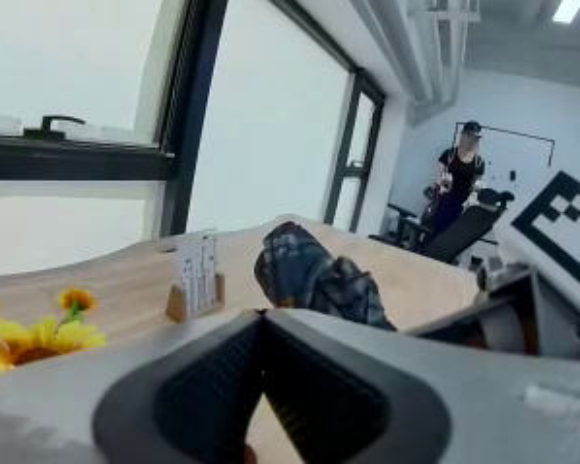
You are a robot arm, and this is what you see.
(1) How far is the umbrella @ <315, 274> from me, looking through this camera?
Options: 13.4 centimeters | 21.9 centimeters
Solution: 21.9 centimeters
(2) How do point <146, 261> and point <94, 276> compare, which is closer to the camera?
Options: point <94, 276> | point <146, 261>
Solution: point <94, 276>
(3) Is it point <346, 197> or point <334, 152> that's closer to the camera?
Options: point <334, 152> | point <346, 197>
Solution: point <334, 152>
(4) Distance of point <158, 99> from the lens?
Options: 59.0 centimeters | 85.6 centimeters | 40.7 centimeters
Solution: 85.6 centimeters
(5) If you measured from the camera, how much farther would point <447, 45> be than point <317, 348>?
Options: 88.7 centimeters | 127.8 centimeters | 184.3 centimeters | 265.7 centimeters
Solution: 184.3 centimeters
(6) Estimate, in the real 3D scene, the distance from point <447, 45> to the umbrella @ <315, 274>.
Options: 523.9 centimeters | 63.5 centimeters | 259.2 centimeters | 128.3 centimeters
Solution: 259.2 centimeters
